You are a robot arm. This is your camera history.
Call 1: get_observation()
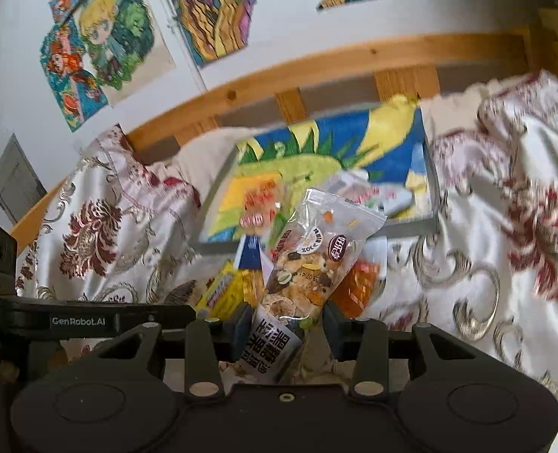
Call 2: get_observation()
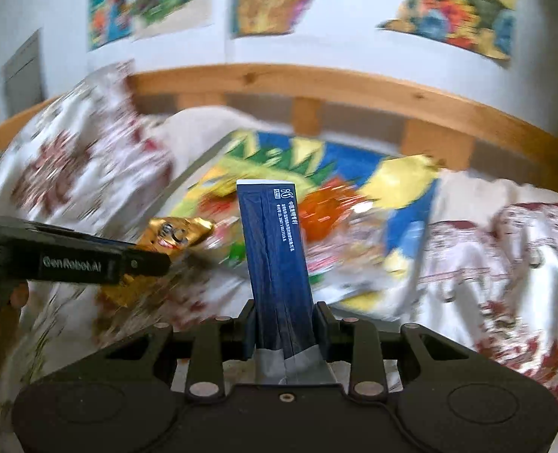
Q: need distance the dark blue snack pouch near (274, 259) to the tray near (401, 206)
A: 10.5 in
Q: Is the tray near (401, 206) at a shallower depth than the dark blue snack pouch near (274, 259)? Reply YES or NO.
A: NO
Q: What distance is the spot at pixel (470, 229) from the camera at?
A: 10.8 in
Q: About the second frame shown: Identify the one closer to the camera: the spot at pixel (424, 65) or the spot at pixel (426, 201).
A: the spot at pixel (426, 201)
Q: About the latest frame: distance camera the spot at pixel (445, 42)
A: 13.1 in
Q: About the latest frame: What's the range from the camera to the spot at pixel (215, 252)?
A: 12.5 in
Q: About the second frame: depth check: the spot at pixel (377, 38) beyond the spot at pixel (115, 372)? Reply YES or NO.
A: YES
